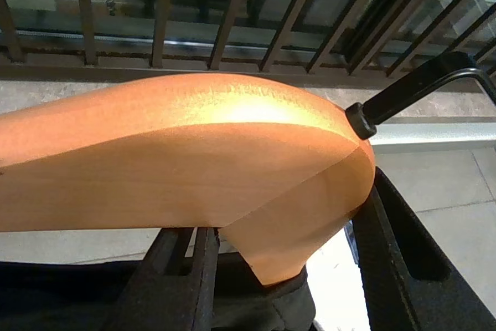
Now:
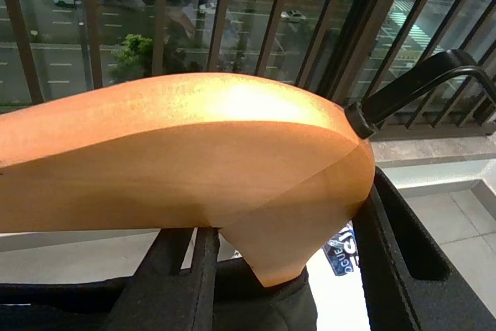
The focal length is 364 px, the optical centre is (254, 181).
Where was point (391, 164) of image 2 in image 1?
[426, 120]
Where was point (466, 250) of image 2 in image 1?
[476, 215]
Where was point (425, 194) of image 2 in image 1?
[448, 149]
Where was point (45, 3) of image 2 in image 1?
out of view
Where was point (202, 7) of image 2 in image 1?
out of view
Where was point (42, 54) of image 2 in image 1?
out of view
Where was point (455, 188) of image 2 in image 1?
[479, 146]
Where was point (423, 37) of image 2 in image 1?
out of view
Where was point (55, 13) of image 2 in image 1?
out of view
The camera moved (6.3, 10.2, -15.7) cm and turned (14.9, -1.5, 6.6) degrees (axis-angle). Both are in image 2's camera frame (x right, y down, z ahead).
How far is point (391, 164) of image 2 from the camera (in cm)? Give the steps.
Match in image 1: (426, 120)
Lens distortion: small
Without the rotation = (426, 120) rotated by (-14.9, 1.5, -6.6) degrees = (432, 195)
Shift in x = 432 - 391 = 41 px
Pixels from centre = 432 - 254 = 178 px
Depth = (focal length * move right - pixels from centre * move ahead) / shift = (364 * 6.3 - 178 * (-15.7)) / 41 = (2293.2 - (-2794.6)) / 41 = 5087.8 / 41 = 124.1 cm
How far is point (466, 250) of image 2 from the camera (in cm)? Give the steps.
Match in image 1: (476, 215)
Lens distortion: small
Without the rotation = (476, 215) rotated by (-14.9, 1.5, -6.6) degrees = (510, 287)
Shift in x = 510 - 466 = 44 px
Pixels from centre = 510 - 254 = 256 px
Depth = (focal length * move right - pixels from centre * move ahead) / shift = (364 * 6.3 - 256 * (-15.7)) / 44 = (2293.2 - (-4019.2)) / 44 = 6312.4 / 44 = 143.5 cm
